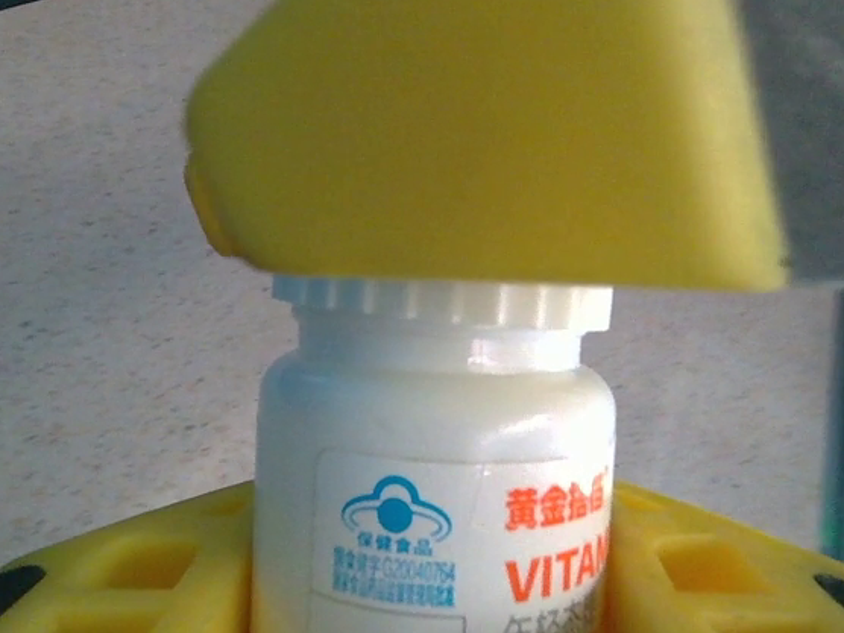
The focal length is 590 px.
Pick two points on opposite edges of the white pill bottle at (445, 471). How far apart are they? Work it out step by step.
Real size ≈ 4.2 cm
Edges: (257, 466), (614, 476)
Size in the image = √((614 − 257)² + (476 − 466)²) = 357 px
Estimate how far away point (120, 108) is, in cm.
43.4
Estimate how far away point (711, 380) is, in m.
0.431
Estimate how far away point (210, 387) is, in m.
0.321
